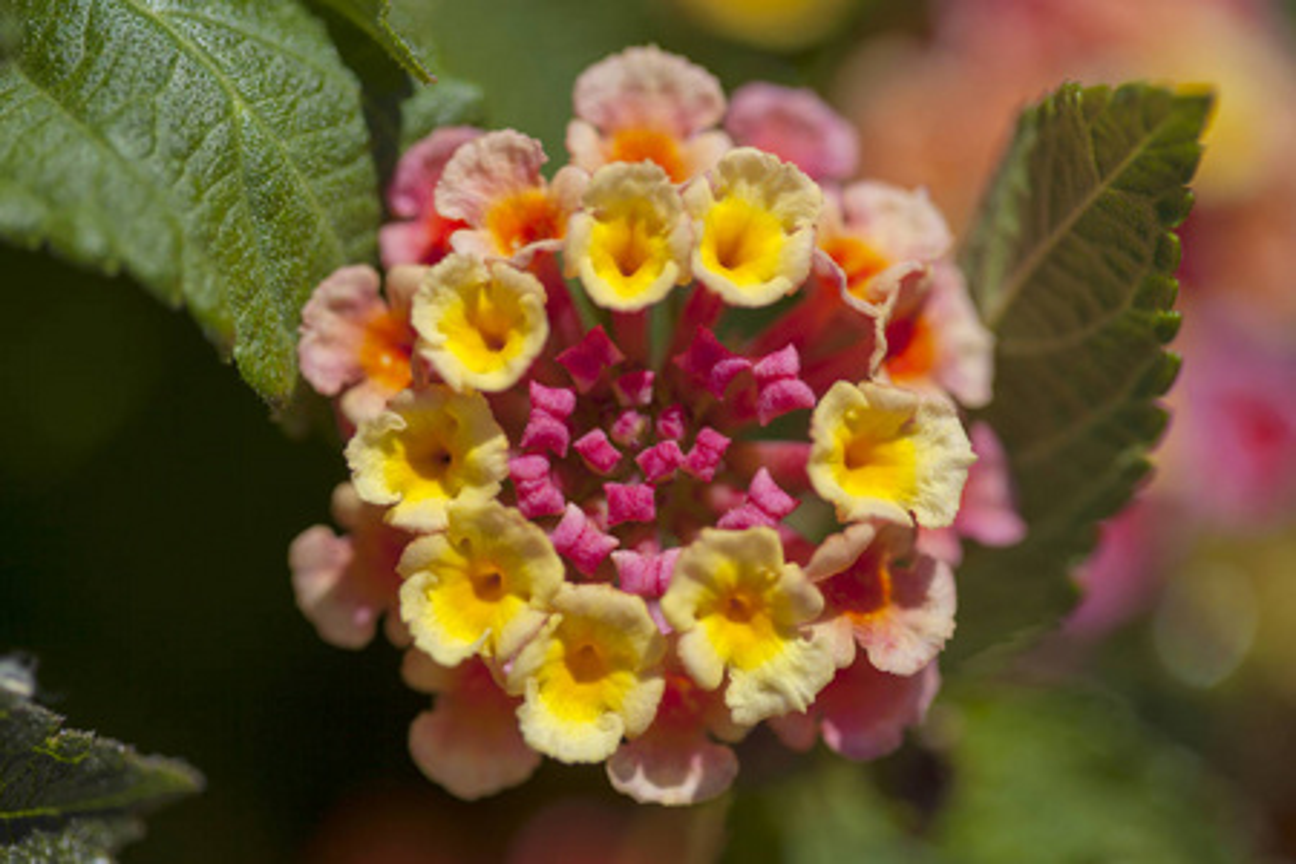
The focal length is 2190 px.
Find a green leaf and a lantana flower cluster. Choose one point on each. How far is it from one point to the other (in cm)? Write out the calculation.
Green leaf: pixel (1075, 332), depth ≈ 10.2 cm
Lantana flower cluster: pixel (655, 442), depth ≈ 9.3 cm
Gap across the image ≈ 2.0 cm
Depth gap = 10.2 − 9.3 = 0.9 cm
Distance = √(gap across the image² + depth gap²) = √(2.0² + 0.9²) = 2.2 cm
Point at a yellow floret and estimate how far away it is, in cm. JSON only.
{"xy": [747, 623], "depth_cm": 8.7}
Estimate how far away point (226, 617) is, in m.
0.120
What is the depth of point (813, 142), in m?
0.101
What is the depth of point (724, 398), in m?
0.092
